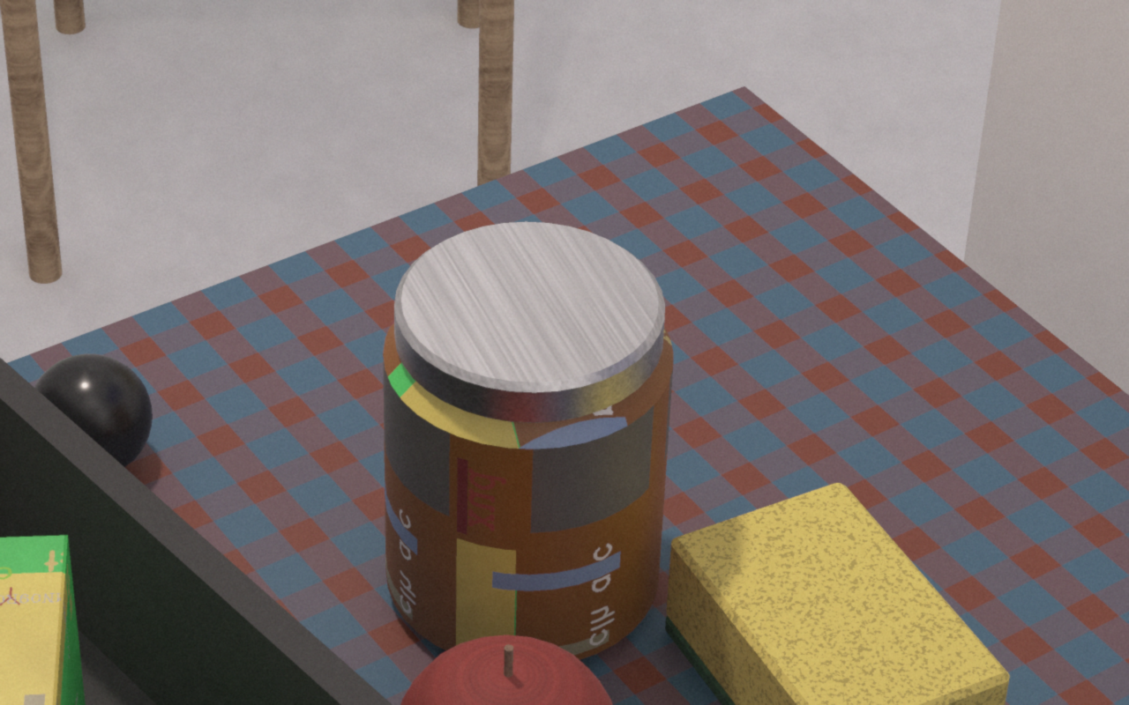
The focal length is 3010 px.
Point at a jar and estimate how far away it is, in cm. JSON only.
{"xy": [526, 438], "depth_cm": 84.3}
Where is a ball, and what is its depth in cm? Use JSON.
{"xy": [101, 402], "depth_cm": 94.2}
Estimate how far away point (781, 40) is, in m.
2.861
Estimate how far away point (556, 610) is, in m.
0.885
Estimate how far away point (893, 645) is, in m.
0.864
